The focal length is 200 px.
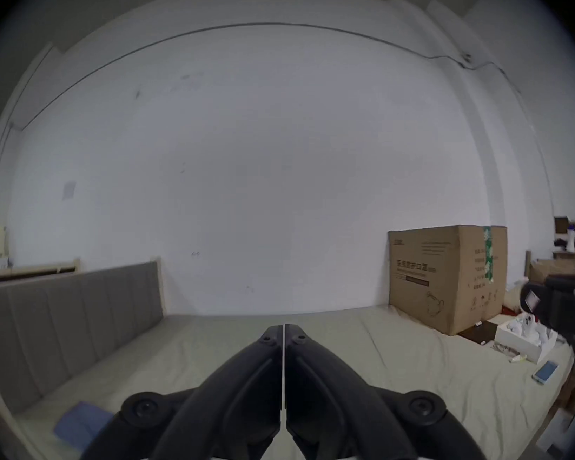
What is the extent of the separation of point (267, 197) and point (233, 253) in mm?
390

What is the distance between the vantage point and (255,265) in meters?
1.159

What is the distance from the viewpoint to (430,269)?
2.707ft

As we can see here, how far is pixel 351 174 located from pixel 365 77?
1011mm

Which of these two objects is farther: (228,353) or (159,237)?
(159,237)

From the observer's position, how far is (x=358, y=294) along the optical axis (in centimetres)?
119.7

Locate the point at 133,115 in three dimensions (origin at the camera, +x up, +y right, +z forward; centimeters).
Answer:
(99.1, -126.6, 116.2)

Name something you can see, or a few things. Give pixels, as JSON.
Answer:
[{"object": "shirt", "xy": [79, 424]}]

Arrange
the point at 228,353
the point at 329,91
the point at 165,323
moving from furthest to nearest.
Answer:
the point at 329,91 → the point at 165,323 → the point at 228,353

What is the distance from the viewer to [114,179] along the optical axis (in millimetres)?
1120

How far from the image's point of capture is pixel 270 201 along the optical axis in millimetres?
1192

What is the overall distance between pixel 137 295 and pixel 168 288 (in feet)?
1.036

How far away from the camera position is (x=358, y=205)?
1233 mm

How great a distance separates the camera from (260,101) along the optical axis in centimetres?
124.0

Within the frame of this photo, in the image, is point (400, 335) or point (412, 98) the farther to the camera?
point (412, 98)

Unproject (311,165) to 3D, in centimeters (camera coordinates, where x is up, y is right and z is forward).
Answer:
(41.4, 15.1, 122.8)

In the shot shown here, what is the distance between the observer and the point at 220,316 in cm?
108.7

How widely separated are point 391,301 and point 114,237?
201.5 cm
